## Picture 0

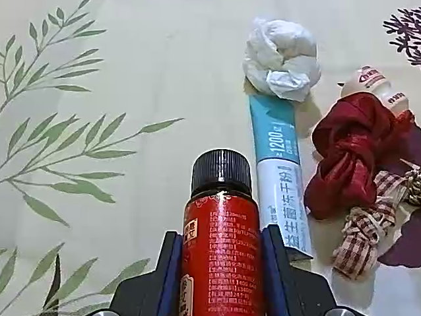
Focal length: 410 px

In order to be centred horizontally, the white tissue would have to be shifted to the left.
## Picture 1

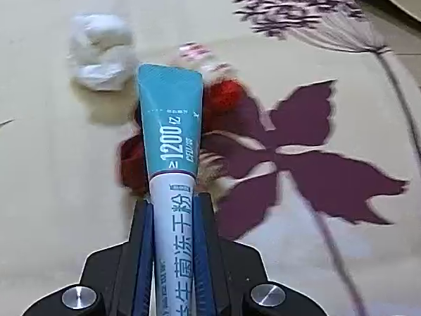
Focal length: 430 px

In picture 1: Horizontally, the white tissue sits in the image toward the left.
